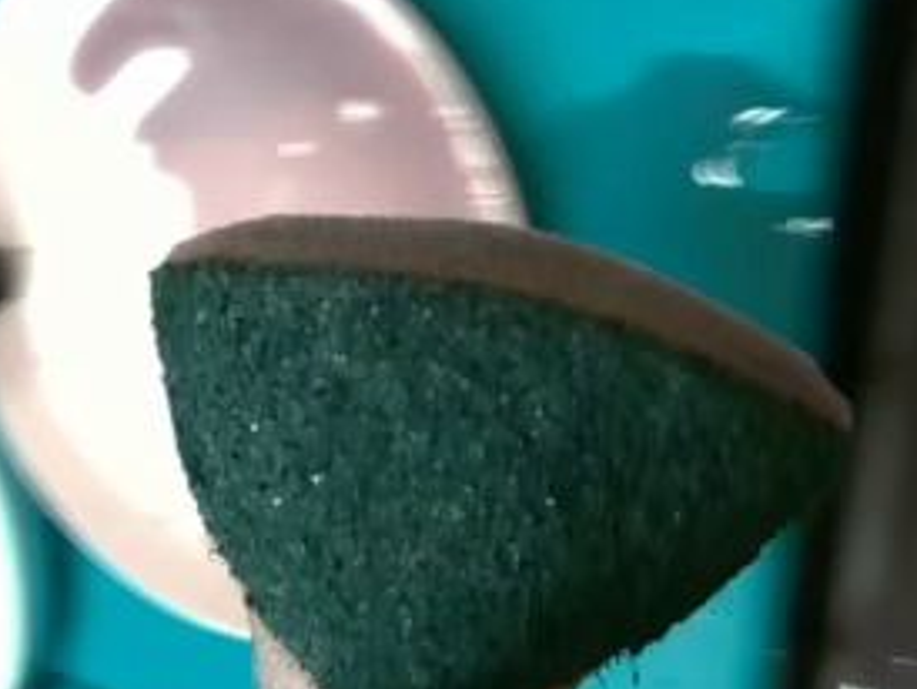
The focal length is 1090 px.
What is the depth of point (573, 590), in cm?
8.0
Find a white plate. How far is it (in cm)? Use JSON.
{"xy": [205, 81], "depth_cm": 27.0}
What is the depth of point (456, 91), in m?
0.23
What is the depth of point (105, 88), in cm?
28.8
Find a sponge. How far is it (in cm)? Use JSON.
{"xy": [503, 436], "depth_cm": 7.8}
